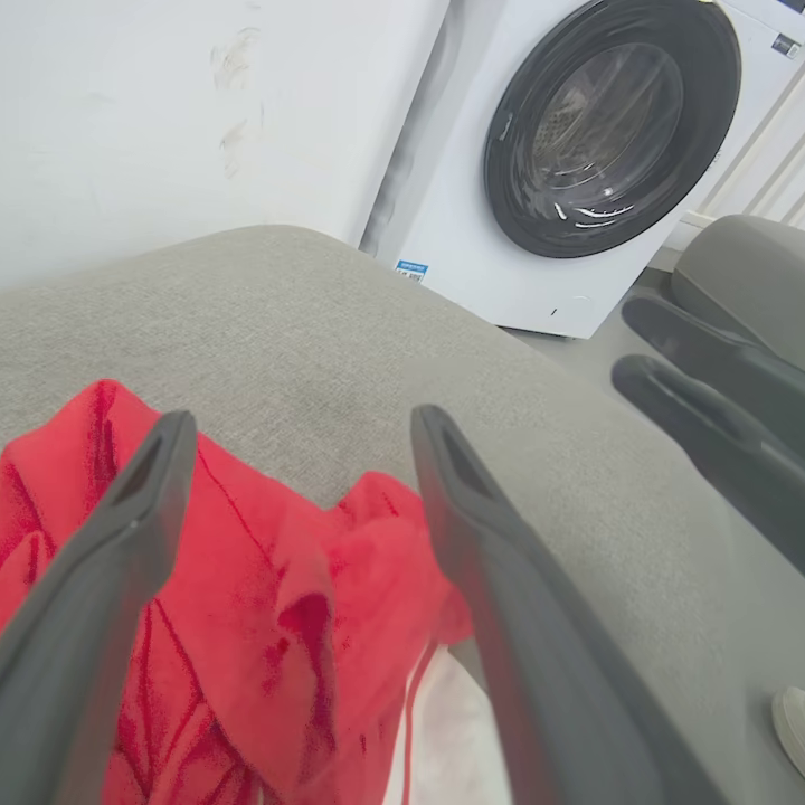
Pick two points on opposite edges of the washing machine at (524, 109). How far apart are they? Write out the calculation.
Physical size: about 57.0 cm
Opposite edges: (425, 71), (709, 181)
Apparent size = sqrt((709 - 425)^2 + (181 - 71)^2) = 305 px
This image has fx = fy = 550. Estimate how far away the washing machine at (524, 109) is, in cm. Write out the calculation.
Depth = focal length * physical size / apparent size = 550 * 57.0 / 305 = 102.8 cm
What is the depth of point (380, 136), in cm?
104.4
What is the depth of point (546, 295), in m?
1.246
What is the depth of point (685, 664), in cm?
28.2
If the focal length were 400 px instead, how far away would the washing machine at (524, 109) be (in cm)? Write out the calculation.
Depth = focal length * physical size / apparent size = 400 * 57.0 / 305 = 74.8 cm
